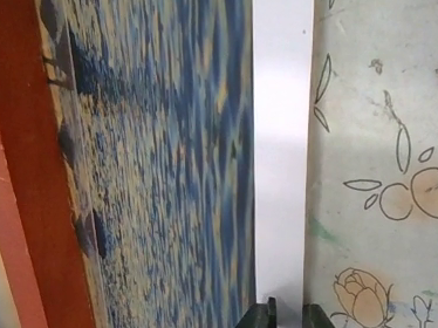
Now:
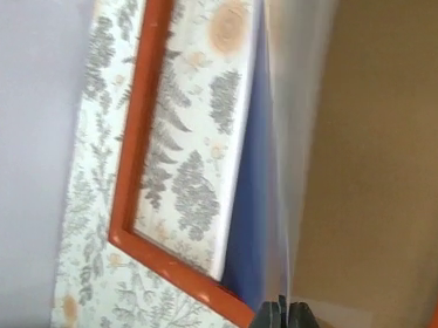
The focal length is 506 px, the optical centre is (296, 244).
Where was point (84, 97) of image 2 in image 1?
out of view
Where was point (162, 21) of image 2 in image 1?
out of view
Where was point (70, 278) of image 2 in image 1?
out of view
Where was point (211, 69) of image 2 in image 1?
out of view
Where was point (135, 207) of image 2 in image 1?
out of view
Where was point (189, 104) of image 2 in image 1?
out of view
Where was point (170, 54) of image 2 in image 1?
out of view
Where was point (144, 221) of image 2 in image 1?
out of view
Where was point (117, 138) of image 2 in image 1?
out of view
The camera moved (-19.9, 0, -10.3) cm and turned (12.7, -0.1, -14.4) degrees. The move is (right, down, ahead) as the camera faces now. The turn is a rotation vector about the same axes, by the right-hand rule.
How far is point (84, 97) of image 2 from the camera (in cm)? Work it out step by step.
Match in image 1: out of view, so can't triangulate
Depth by eye ≈ 50.7 cm
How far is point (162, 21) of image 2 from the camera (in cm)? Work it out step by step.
Match in image 1: out of view, so can't triangulate
Depth by eye ≈ 42.4 cm
